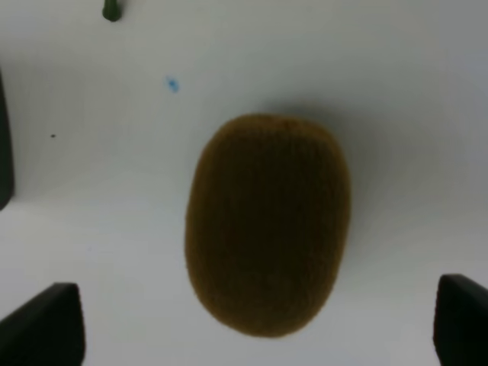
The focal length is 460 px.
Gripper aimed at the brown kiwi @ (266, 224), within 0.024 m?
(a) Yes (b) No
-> (a) Yes
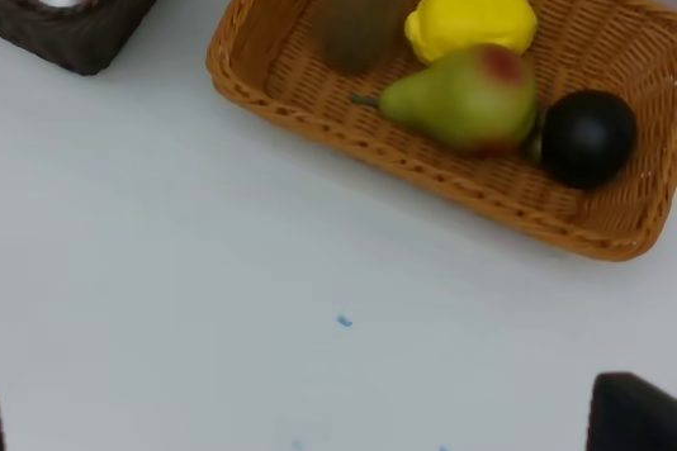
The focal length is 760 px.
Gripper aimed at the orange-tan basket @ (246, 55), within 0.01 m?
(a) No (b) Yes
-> (a) No
